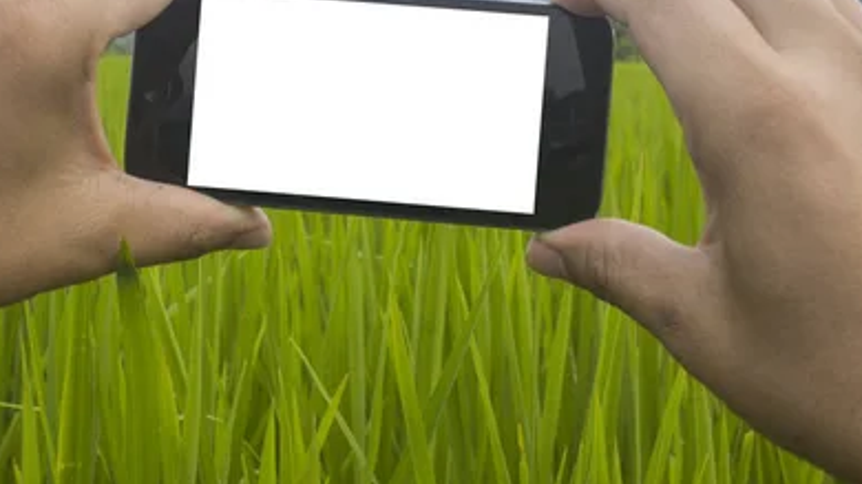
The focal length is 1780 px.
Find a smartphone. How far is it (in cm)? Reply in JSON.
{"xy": [376, 102], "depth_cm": 46.0}
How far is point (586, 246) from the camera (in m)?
0.44
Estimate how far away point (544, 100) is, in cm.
45.9
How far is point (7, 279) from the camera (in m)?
0.41
